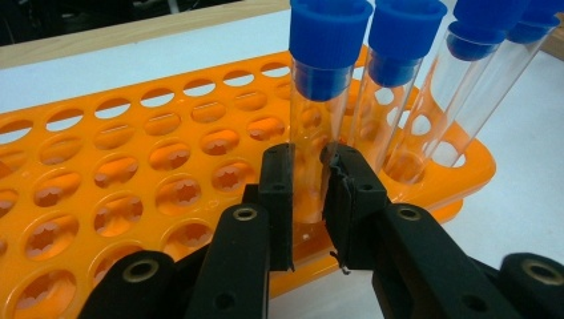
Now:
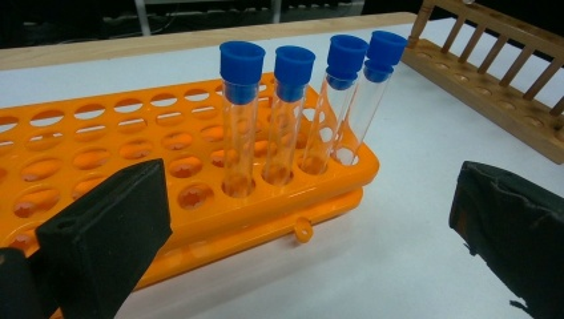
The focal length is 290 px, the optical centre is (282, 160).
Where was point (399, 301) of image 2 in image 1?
out of view
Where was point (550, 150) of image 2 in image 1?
out of view
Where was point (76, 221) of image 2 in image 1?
on the gripper
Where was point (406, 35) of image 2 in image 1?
out of view
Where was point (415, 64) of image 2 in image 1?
hidden
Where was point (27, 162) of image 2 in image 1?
[41, 180]
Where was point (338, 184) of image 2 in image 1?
[441, 194]
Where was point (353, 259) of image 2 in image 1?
hidden
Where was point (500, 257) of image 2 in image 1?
on the gripper
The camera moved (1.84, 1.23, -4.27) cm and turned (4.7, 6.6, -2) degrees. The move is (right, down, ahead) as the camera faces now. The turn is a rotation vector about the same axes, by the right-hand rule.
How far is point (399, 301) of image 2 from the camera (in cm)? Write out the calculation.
In image 1: out of view, so can't triangulate
Depth by eye ≈ 16.7 cm
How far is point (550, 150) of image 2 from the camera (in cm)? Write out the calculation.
In image 1: out of view, so can't triangulate
Depth by eye ≈ 27.4 cm
